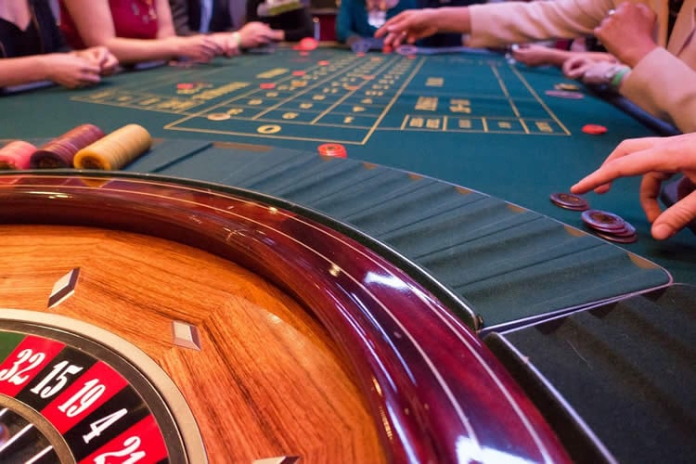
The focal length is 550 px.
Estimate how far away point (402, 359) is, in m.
0.32
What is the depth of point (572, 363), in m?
0.34
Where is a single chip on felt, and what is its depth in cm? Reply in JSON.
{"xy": [602, 220], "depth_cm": 48.4}
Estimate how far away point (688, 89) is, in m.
0.62
